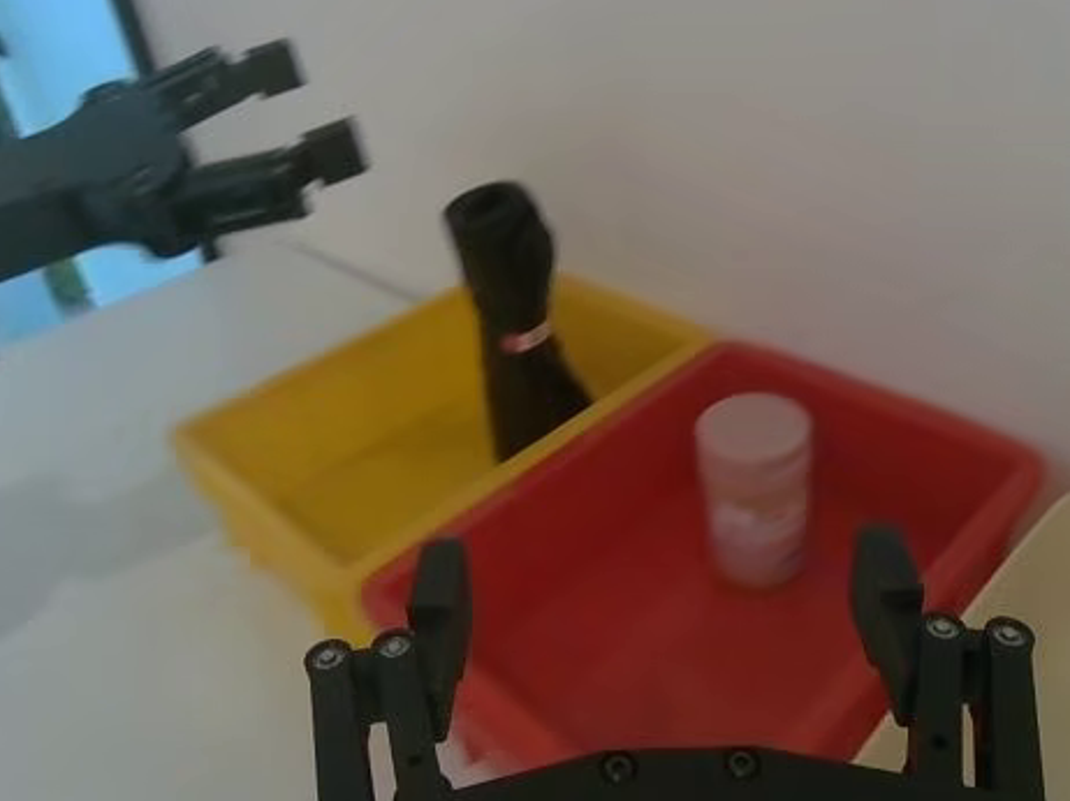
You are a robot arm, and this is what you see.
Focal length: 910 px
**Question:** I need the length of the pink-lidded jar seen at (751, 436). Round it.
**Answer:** 3 inches

